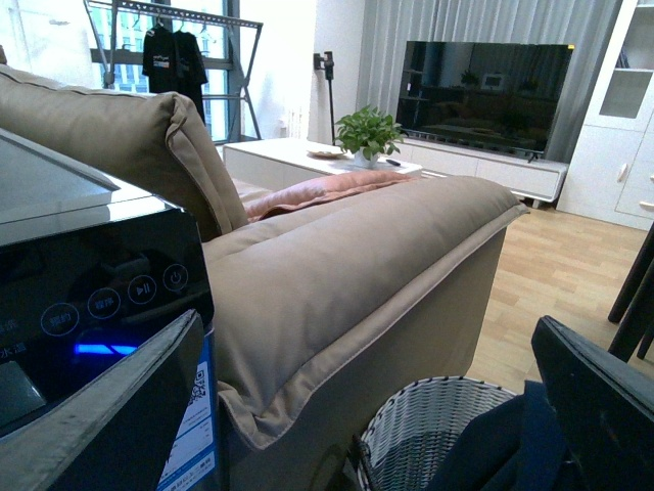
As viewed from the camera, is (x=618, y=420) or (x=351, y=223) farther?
(x=351, y=223)

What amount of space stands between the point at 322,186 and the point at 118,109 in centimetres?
54.7

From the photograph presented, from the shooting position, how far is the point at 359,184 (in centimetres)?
113.8

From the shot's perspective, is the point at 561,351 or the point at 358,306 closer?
the point at 561,351

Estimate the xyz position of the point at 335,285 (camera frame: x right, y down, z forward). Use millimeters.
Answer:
(11, 45, 525)

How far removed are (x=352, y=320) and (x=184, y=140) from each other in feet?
1.211

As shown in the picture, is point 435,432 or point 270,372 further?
point 435,432

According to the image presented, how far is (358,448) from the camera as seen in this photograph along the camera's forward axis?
61.9cm

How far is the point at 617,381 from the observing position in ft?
0.244

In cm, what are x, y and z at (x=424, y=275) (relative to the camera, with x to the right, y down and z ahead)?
(16.8, 4.2, 70.3)

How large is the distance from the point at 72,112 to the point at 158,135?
0.764 feet

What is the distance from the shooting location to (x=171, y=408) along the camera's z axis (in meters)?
0.085

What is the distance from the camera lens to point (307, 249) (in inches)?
21.98

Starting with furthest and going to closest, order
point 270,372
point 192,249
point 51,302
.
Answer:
point 270,372, point 192,249, point 51,302

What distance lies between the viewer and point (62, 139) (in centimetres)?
70.9

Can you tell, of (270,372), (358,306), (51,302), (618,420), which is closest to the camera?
(618,420)

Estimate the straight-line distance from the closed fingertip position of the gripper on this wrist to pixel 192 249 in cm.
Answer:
21.0

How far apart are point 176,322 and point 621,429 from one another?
0.297 ft

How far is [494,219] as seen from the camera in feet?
3.267

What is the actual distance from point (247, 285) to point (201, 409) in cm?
15.9

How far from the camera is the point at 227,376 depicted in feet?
1.251

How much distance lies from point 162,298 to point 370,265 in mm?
364

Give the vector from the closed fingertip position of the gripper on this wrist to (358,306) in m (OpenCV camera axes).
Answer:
(0.032, 0.055, 0.443)

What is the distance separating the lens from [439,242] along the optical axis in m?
0.754

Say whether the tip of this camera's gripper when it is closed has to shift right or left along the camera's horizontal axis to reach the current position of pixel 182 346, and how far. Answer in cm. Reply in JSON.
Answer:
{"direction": "left", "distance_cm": 4.1}

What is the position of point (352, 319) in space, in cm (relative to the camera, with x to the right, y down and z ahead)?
(3.3, 8.9, 53.4)

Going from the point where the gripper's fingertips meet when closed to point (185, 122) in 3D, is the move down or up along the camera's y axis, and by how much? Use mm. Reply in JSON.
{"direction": "up", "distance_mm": 208}
